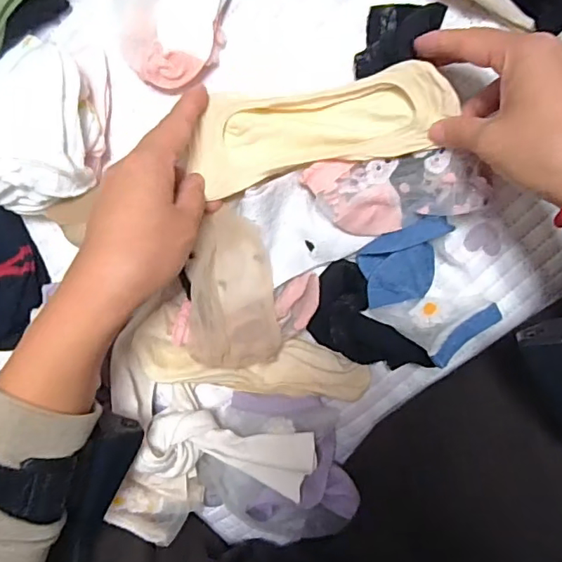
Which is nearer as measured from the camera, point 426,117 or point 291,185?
point 426,117

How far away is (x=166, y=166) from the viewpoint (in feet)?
1.01

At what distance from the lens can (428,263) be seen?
0.37 meters

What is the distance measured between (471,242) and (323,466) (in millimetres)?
201

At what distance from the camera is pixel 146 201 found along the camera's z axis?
296 millimetres

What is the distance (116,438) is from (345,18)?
1.050 feet

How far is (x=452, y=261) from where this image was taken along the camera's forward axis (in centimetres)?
37.5

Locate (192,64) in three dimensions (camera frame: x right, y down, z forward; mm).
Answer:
(-61, -150, 364)

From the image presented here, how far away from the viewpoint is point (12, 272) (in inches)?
15.24

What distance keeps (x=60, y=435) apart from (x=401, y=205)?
250 millimetres

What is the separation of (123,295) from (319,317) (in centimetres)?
15.4

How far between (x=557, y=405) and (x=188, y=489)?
25.4 centimetres

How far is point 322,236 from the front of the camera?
375 millimetres

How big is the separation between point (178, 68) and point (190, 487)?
300 millimetres

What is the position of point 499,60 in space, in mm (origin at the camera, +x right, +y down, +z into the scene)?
(118, -119, 284)

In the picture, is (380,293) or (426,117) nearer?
(426,117)

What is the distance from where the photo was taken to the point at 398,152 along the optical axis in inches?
13.65

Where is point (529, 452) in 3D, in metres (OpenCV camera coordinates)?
(0.161, 0.111, 0.341)

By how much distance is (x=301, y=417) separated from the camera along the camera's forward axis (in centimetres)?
38.9

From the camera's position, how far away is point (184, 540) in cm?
39.1

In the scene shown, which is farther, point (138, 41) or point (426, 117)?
point (138, 41)
